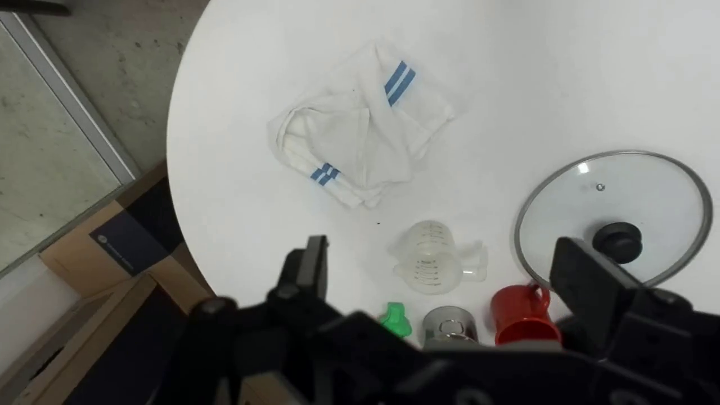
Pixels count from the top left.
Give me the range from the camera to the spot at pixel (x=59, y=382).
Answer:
approximately 98.2cm
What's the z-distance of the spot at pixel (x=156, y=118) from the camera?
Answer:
approximately 164.4cm
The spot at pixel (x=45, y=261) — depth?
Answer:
approximately 128.9cm
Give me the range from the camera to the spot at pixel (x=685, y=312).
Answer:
approximately 10.7cm
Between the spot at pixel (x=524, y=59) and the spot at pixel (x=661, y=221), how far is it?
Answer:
approximately 30.5cm
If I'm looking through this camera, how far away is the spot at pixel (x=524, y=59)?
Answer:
approximately 49.1cm
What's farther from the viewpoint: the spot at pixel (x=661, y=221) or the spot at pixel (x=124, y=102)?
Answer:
the spot at pixel (x=124, y=102)
